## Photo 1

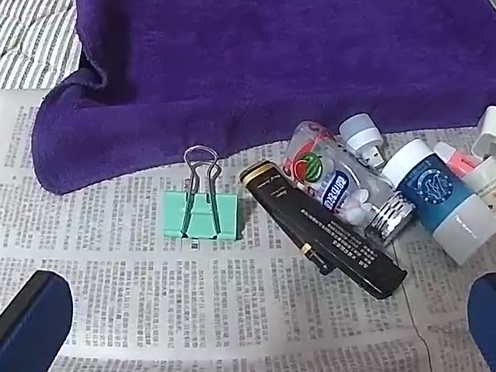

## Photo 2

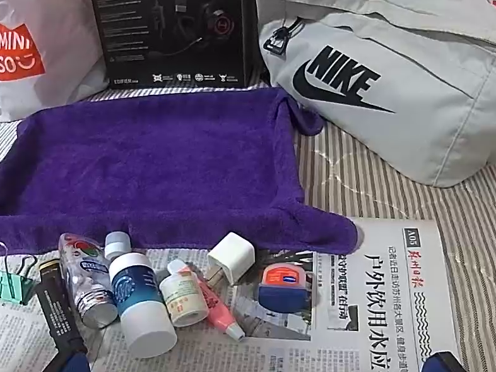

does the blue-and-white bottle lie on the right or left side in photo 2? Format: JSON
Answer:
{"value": "left"}
